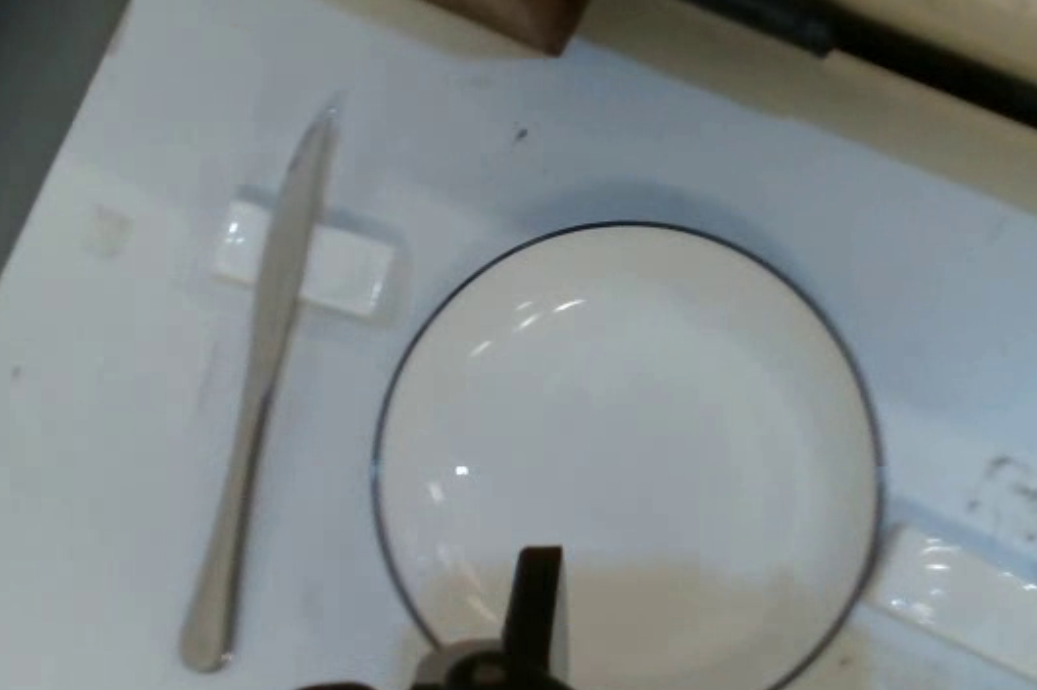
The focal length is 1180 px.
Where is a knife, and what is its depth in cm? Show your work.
Pixel: (261, 391)
Endpoints: (200, 671), (314, 120)
Span in pixels = √((314 - 200)² + (671 - 120)²) = 563 px
True span ≈ 22.5 cm
Depth = focal length × true span / span in pixels = 1180 × 22.5 / 563 = 47.2 cm
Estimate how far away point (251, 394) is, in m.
0.476
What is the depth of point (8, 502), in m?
0.488
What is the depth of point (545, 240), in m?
0.444
